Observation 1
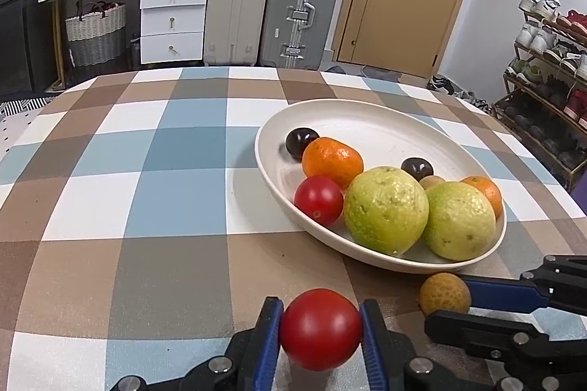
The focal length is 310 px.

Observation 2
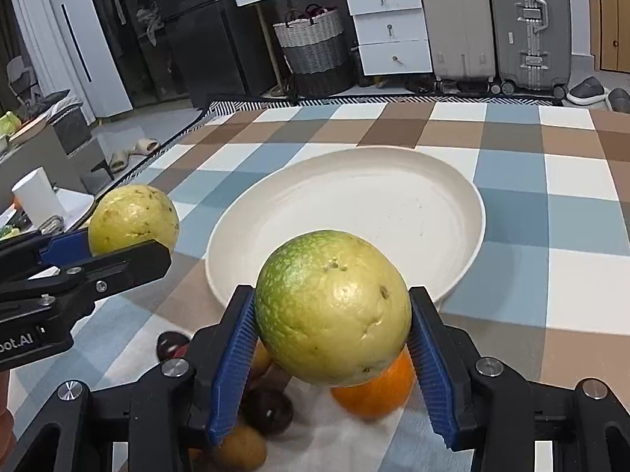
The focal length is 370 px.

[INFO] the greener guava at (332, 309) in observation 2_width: 4.6 cm
